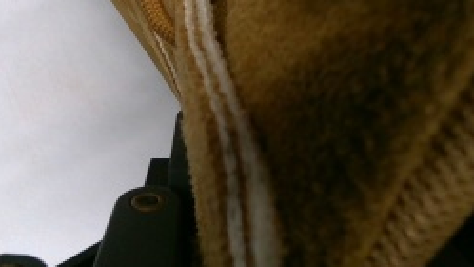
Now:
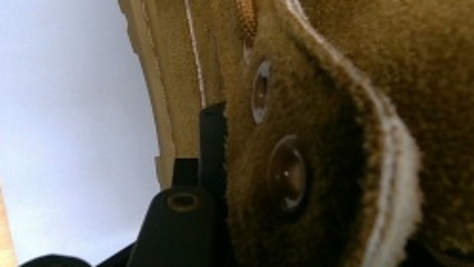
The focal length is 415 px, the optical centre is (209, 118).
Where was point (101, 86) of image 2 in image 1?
[46, 81]
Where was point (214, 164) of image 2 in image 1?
on the gripper
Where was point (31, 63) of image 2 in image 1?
out of view
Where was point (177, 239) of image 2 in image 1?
on the gripper
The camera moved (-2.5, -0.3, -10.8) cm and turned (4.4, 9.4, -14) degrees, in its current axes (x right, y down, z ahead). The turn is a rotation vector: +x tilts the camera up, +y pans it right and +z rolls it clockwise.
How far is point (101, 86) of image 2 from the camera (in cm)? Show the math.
Same point in image 1: (46, 81)
Lens distortion: small
Corrected for the turn = (46, 81) rotated by (-4.4, -9.4, 14) degrees = (-25, 61)
Disparity in x = -25 − 101 = -126 px
Pixels from centre = -25 − 209 = -234 px
Depth = (focal length × move right − pixels from centre × move ahead) / disparity = (415 × (-2.5) − (-234) × (-10.8)) / (-126) = (-1037.5 − 2527.2) / (-126) = -3564.7 / (-126) = 28.3 cm
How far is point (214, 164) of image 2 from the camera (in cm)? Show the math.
Same point in image 1: it moves with the camera, so can't triangulate
Depth by eye ≈ 9.1 cm
